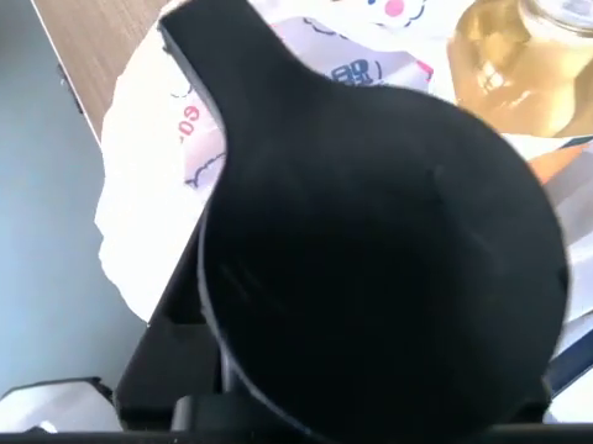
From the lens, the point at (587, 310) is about 17.7 centimeters away.
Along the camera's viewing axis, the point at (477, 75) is 16.2 centimeters out.
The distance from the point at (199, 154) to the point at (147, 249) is 9.1 centimeters.
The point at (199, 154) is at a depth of 28.1 centimeters.
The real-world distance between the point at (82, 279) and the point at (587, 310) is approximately 103.7 centimeters.
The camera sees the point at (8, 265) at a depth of 98.1 centimeters.
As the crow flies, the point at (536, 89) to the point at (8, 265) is 118.5 centimeters.
